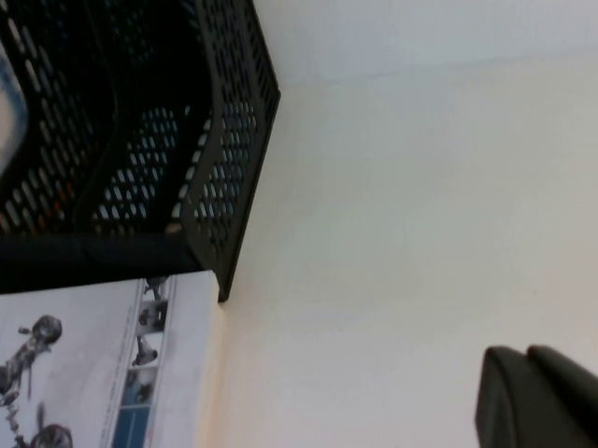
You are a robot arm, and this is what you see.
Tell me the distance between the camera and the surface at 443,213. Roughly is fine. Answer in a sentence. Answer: That's 46cm.
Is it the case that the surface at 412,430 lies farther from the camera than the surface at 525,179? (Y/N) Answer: N
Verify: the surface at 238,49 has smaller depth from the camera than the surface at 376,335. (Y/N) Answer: N
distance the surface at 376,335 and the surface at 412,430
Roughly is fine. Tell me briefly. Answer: About 7cm, straight-line.
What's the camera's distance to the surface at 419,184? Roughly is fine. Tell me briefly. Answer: Looks like 48cm.
